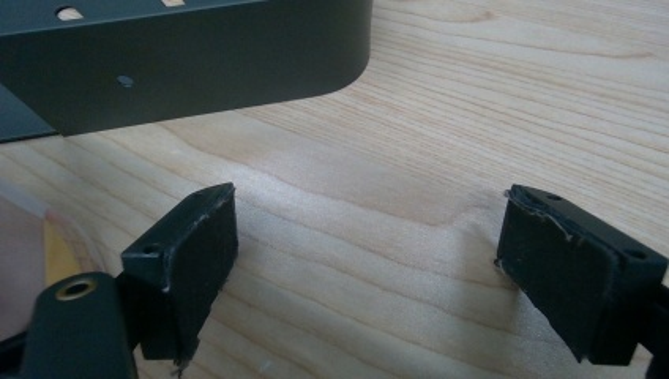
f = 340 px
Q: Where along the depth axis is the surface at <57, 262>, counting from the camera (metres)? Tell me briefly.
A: From the viewpoint of this photo, the surface at <57, 262> is 0.087 m away.
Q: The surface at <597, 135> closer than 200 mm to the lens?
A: yep
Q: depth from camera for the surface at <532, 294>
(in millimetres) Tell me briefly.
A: The estimated depth of the surface at <532, 294> from the camera is 77 mm.
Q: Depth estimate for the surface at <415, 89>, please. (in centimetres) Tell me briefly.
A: In camera coordinates, the surface at <415, 89> has a depth of 13.2 cm.
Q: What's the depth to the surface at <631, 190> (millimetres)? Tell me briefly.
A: From the lens, the surface at <631, 190> is about 110 mm away.
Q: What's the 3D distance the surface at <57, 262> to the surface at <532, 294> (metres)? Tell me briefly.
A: From the surface at <57, 262> to the surface at <532, 294> it is 0.116 m.
